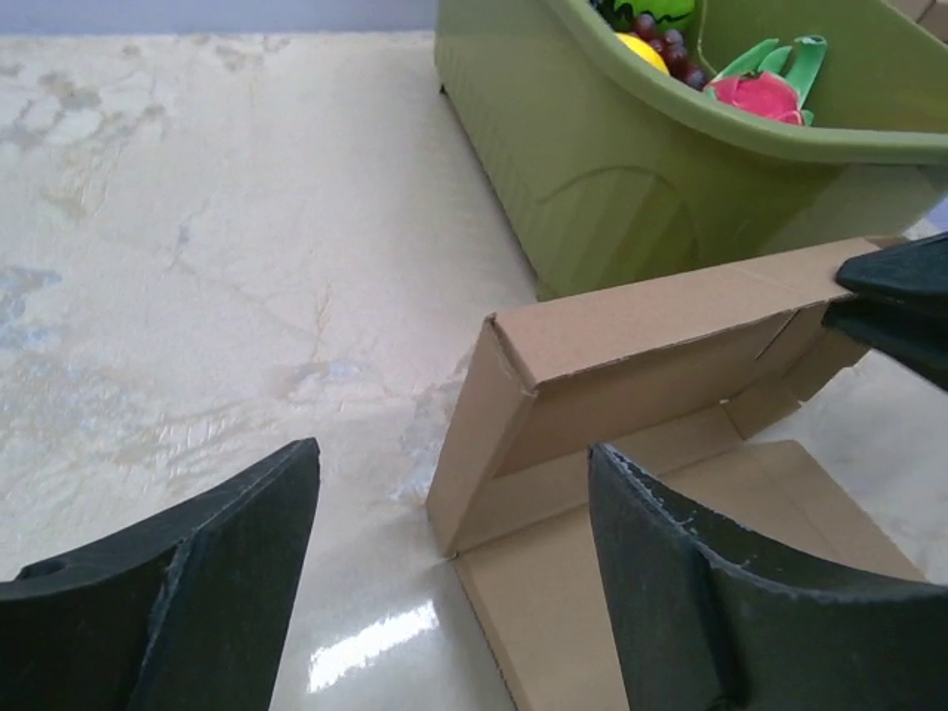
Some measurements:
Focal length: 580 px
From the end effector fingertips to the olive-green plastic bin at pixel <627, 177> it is 18.4 centimetres.
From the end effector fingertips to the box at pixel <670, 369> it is 16.4 centimetres.
